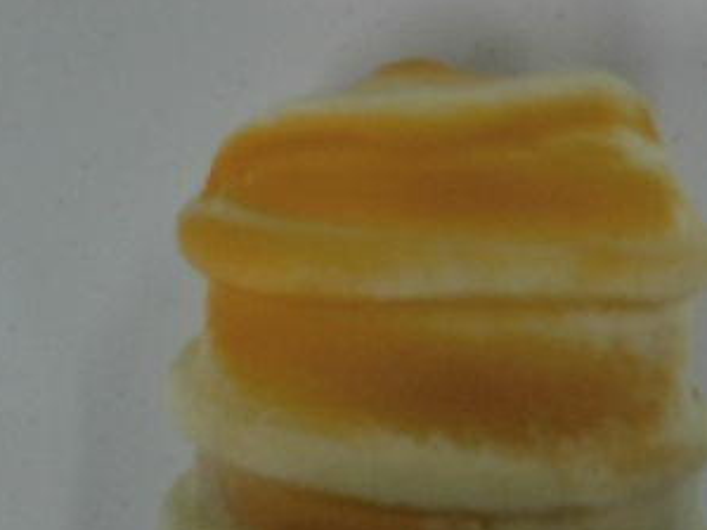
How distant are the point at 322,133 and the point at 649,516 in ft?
0.186

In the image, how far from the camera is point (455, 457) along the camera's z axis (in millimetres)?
117

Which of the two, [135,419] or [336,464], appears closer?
[336,464]

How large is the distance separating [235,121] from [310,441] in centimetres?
5.5

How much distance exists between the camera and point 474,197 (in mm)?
118

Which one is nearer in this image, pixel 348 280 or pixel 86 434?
pixel 348 280

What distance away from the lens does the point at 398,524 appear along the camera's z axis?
12.1cm

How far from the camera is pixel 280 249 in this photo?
0.119 meters

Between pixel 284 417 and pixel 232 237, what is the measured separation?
0.020 metres

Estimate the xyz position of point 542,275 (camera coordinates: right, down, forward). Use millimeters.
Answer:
(20, 1, 115)

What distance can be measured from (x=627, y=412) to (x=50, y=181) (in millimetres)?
90

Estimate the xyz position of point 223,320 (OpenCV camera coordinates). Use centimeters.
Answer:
(-1.5, 0.6, 12.5)

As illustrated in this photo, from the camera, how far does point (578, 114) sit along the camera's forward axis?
121mm

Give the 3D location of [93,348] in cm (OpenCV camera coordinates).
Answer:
(-3.9, 1.2, 16.6)

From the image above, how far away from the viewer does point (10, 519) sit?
17.3 centimetres

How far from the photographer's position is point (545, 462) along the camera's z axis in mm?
117

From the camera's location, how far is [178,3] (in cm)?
15.3

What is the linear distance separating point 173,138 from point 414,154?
5.0 cm

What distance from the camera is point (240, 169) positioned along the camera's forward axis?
12.5cm

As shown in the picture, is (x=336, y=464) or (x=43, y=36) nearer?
(x=336, y=464)

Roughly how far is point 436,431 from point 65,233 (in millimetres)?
71
